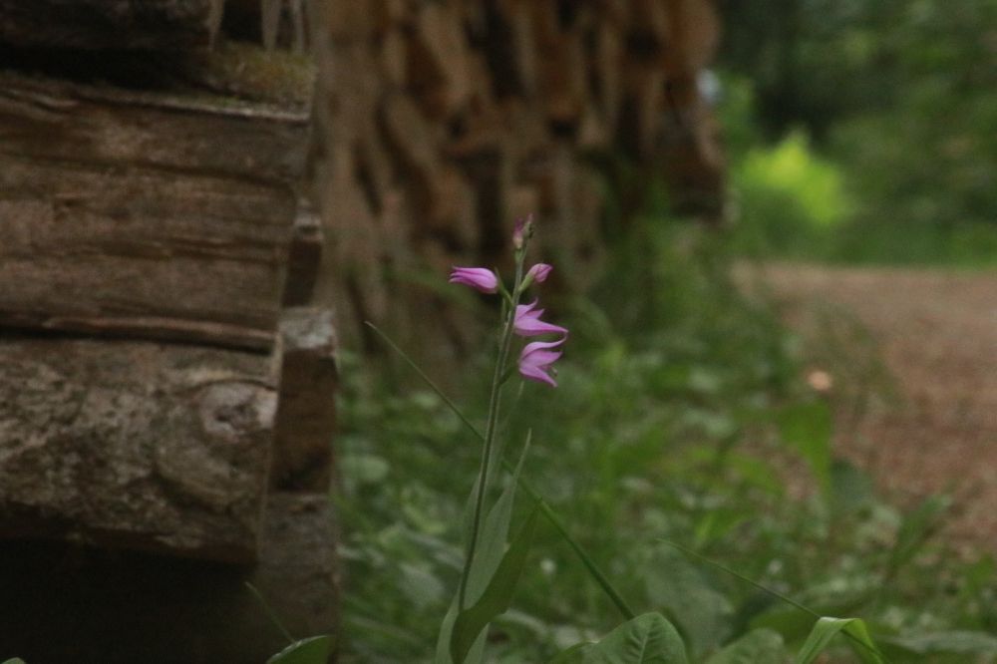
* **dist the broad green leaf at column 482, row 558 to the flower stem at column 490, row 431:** 0.10 m
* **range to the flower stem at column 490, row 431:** 1.29 m
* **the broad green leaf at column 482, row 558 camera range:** 1.36 m
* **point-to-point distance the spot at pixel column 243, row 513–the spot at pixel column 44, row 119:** 0.30 m
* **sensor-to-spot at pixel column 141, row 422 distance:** 1.45 m
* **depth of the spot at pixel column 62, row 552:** 1.49 m
